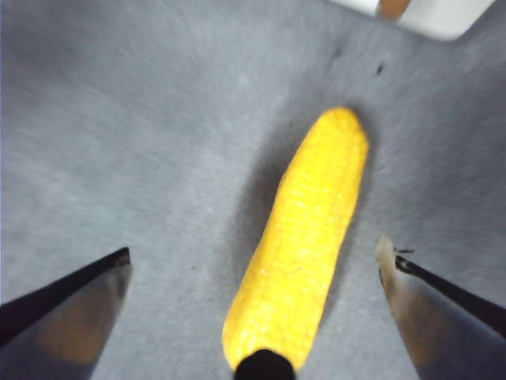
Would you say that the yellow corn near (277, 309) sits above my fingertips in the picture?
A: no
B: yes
A
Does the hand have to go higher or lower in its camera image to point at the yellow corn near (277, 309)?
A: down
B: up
A
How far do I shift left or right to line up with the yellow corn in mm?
Right by 8 millimeters.
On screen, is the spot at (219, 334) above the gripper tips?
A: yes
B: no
B
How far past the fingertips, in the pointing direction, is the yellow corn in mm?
13 millimeters.
